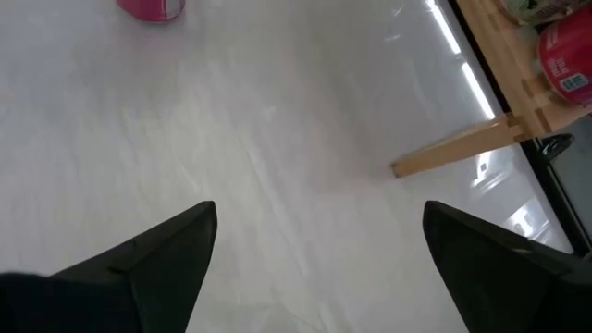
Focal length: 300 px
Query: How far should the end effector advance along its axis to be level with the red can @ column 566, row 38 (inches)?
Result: 4.9 inches ahead.
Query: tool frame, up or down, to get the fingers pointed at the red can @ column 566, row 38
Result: It's up.
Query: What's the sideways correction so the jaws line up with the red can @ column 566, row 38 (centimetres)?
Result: My estimate is 17.2 centimetres to the right.
